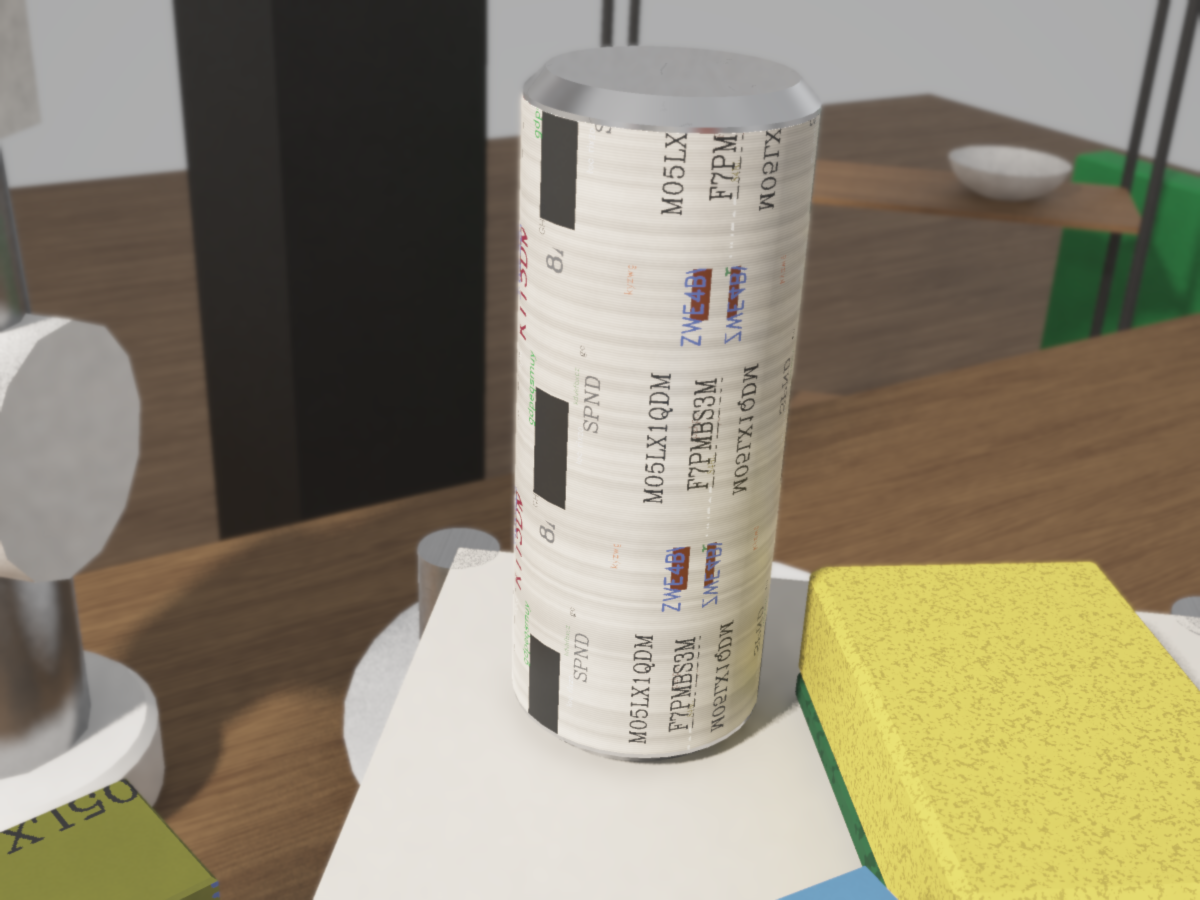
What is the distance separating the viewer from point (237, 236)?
6.612ft

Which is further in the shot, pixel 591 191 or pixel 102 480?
pixel 102 480

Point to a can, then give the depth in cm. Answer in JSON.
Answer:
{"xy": [653, 386], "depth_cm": 24.8}

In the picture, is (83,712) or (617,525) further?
(83,712)

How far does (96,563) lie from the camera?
7.950 feet

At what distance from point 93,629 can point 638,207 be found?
516 mm

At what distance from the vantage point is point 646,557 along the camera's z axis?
0.862ft

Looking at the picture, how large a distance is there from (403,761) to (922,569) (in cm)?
11.4

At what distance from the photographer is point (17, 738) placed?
515 millimetres

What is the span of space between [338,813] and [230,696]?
0.096m

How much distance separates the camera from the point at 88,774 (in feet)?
1.718

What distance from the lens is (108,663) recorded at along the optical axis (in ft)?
1.926

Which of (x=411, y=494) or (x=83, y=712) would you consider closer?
(x=83, y=712)

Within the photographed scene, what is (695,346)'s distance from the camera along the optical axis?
0.245 meters

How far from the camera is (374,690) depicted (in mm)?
602

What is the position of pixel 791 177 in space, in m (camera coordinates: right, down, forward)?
(0.032, -0.046, 0.241)

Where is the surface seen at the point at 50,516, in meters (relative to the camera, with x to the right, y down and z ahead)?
(-0.184, 0.022, 0.476)

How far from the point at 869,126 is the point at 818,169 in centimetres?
425.4
